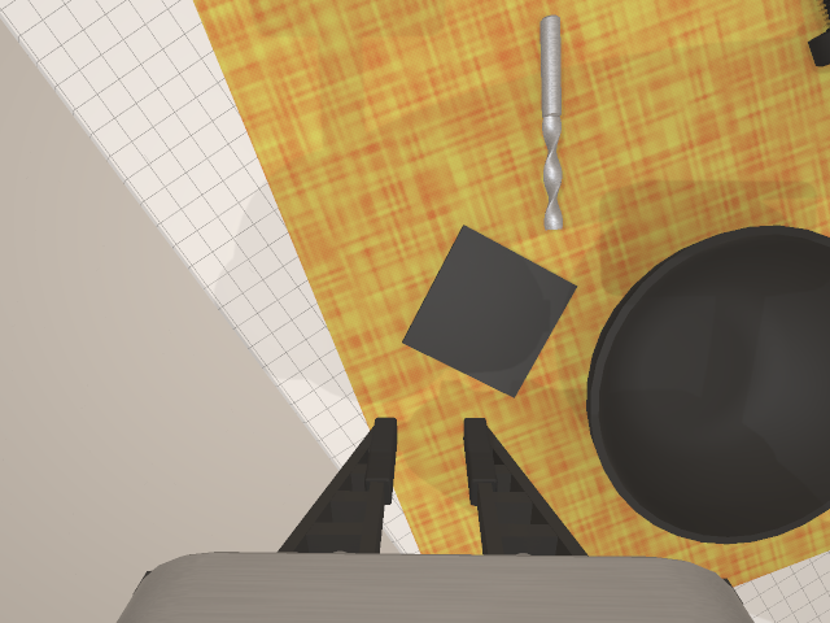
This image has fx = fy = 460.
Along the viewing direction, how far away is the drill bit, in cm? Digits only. 17.1
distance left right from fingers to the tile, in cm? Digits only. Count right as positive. 2.4
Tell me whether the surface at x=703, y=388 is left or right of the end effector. right
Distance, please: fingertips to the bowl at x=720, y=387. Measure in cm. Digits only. 13.6
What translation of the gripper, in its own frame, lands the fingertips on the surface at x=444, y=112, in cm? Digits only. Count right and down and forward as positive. 0.4, -9.2, 7.2
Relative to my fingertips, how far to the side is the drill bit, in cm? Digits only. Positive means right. 4.4
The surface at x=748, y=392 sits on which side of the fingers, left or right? right
